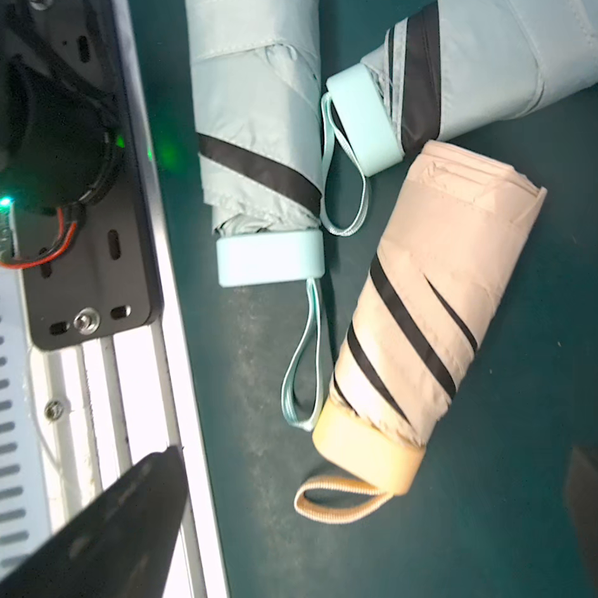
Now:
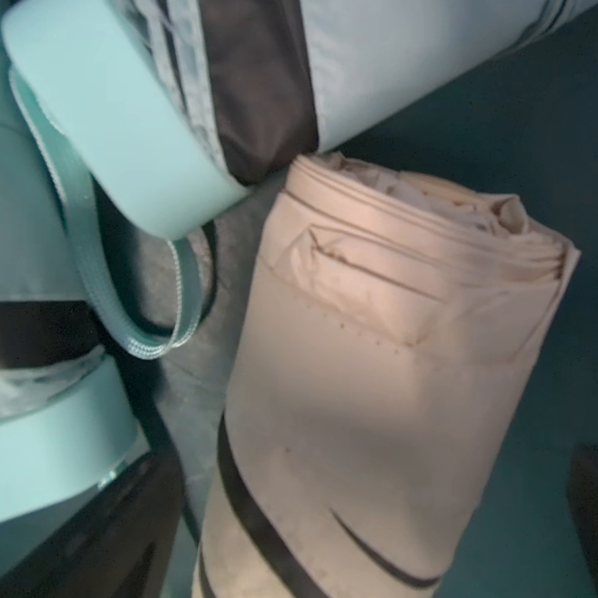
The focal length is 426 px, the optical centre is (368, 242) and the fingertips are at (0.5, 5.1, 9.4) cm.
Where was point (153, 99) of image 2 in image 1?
[379, 111]
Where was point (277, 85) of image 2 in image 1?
[427, 110]
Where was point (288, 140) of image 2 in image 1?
[426, 132]
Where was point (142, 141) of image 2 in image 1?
[370, 126]
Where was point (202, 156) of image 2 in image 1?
[392, 134]
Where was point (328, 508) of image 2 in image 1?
[426, 282]
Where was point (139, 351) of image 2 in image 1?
[333, 231]
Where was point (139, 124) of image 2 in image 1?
[371, 120]
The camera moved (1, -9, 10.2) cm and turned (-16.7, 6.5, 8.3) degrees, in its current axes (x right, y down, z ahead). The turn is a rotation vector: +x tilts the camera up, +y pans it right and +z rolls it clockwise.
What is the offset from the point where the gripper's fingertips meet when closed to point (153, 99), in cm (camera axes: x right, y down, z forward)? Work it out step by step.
Match in image 1: (379, 111)
Lens distortion: small
Corrected for the turn = (379, 111) rotated by (16.7, -6.5, -8.3) degrees = (296, -41)
Parallax in x = 296 − 153 = 143 px
Pixels from centre = 296 − 368 = -72 px
Depth = (focal length × move right − pixels from centre × move ahead) ÷ parallax = (426 × 1 − (-72) × 10.2) ÷ 143 = (426 − (-734.4)) ÷ 143 = 1160.4 ÷ 143 = 8.1 cm
Right of the camera ≈ -4.1 cm
Down from the camera ≈ -2.5 cm
From the fingertips = (right, down, depth) − fingertips = (-4.1, -2.5, 8.1) − (0.5, 5.1, 9.4) = (-4.6, -7.6, -1.3) cm
If I closed now, would that point be between the fingertips? no
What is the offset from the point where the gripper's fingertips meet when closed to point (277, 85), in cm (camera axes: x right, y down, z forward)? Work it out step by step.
Match in image 1: (427, 110)
Lens distortion: small, but non-square pixels can throw off triangulation
Depth by eye ≈ 7.7 cm
Right of the camera ≈ -1.7 cm
Down from the camera ≈ -2.7 cm
From the fingertips = (right, down, depth) − fingertips = (-1.7, -2.7, 7.7) − (0.5, 5.1, 9.4) = (-2.2, -7.8, -1.7) cm
If I closed now, would that point be between the fingertips? no
